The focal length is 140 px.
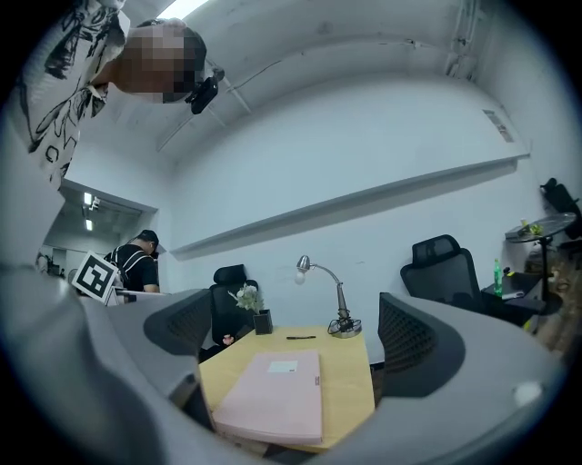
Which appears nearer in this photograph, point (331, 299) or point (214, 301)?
point (331, 299)

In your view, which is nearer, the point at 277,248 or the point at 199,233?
the point at 277,248

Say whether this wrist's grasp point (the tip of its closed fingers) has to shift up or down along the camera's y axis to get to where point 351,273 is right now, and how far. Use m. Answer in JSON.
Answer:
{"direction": "down", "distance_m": 0.300}

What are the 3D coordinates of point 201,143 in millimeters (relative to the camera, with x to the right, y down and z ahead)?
(-1439, -1322, 1759)

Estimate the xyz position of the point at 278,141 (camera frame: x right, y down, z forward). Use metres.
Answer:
(-0.131, -0.850, 1.231)

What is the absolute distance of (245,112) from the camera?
4.910 ft

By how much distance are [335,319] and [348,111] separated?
1.863 m

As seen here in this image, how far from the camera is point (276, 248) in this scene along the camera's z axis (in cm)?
118.7

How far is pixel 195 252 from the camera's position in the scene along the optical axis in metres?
1.540

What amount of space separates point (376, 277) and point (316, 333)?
0.619 meters

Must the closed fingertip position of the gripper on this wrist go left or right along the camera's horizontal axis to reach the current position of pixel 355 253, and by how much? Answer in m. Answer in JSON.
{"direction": "right", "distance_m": 0.483}

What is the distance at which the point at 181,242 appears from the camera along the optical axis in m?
1.467

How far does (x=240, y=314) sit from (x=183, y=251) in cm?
128.8

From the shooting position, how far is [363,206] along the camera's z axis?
1010 millimetres

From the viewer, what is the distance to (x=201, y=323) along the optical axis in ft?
0.208

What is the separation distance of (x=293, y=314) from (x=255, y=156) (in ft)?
4.995

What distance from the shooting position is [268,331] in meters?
0.632

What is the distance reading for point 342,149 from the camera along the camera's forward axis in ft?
3.284

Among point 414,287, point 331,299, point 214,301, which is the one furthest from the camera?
point 214,301

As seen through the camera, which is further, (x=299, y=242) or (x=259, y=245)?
(x=259, y=245)

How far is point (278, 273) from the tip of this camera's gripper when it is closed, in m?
1.096

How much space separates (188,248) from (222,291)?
85.6cm

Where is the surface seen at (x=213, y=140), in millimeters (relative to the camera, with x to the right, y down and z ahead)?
(-1147, -1264, 1650)

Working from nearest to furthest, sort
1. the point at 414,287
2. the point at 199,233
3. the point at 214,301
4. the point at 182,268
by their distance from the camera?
the point at 414,287, the point at 214,301, the point at 199,233, the point at 182,268

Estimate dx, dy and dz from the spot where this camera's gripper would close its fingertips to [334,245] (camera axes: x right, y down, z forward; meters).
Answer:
(0.335, 0.093, 0.928)

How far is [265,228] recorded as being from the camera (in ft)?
4.134

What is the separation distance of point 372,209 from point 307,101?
1386mm
